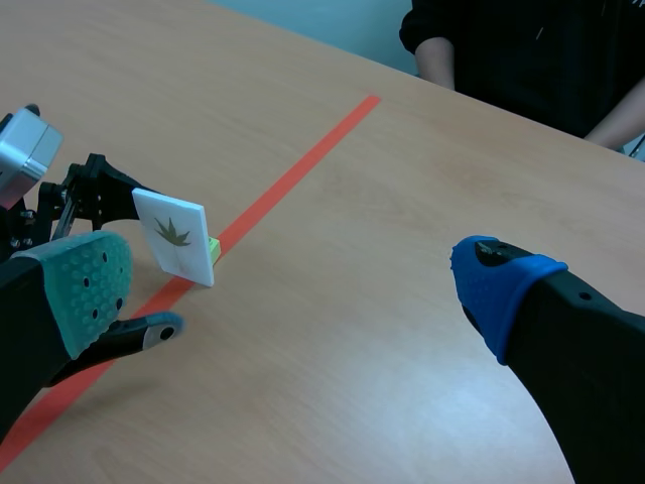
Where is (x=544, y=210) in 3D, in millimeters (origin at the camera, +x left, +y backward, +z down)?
(-257, -466, -35)

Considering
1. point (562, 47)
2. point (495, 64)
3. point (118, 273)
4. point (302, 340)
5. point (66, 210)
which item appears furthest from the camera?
point (495, 64)

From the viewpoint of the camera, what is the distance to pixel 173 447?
0.277m

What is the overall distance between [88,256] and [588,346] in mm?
104

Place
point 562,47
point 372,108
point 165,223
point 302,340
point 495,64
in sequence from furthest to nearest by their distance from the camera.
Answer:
1. point 495,64
2. point 562,47
3. point 372,108
4. point 302,340
5. point 165,223

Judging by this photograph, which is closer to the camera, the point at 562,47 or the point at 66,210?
the point at 66,210

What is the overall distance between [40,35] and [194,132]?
34.8cm

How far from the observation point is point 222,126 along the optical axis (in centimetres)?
50.4

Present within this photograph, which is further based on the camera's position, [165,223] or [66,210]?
[165,223]

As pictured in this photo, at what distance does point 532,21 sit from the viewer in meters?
0.649

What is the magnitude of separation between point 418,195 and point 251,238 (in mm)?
200

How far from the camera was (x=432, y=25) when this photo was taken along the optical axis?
756 mm

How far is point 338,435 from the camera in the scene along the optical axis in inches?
11.57

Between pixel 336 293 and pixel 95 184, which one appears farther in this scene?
pixel 336 293

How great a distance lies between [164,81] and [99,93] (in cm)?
8.7

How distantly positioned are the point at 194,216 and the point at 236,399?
5.67 inches

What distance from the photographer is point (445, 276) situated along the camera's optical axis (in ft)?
1.292

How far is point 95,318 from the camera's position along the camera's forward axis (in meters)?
0.095

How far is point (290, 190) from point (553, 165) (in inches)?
13.83

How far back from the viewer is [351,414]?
0.304m

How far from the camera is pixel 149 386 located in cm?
30.1

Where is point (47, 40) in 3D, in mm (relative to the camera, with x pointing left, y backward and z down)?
(428, -592, -303)

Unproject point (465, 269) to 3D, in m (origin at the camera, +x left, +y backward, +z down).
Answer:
(-0.036, -0.103, 0.008)
